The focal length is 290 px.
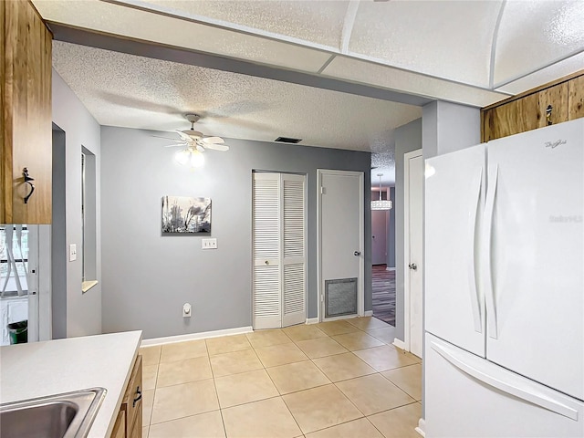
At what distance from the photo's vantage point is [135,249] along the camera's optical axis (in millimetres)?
3318

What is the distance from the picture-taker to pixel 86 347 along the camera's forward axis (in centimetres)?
133

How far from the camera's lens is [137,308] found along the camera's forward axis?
3.32 metres

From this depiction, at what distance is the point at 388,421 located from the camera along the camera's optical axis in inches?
82.7

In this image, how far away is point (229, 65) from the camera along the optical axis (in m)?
1.59

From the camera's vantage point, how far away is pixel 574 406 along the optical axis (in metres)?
1.08

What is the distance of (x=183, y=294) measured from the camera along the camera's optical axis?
3.49 m

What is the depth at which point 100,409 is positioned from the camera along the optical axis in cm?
91

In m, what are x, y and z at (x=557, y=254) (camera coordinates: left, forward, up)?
(-1.04, 1.15, -0.14)

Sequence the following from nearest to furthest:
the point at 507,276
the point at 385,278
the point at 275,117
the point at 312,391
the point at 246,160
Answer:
1. the point at 507,276
2. the point at 312,391
3. the point at 275,117
4. the point at 246,160
5. the point at 385,278

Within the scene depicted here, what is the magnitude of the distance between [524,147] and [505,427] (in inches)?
48.3

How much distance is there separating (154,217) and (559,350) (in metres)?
3.50

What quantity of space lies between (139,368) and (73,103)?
2.15m

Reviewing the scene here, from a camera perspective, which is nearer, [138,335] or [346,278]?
[138,335]

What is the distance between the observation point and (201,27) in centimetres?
133

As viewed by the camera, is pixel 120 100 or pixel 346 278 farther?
pixel 346 278

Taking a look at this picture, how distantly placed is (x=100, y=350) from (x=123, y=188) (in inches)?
95.6

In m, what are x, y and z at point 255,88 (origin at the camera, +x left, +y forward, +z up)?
(0.29, 2.32, 1.03)

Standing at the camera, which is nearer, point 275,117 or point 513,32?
point 513,32

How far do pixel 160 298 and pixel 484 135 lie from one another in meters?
3.53

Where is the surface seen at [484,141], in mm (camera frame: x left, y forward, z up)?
(-1365, 2078, 548)

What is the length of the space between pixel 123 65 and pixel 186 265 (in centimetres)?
222

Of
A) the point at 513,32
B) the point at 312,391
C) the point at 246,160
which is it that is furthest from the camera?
the point at 246,160
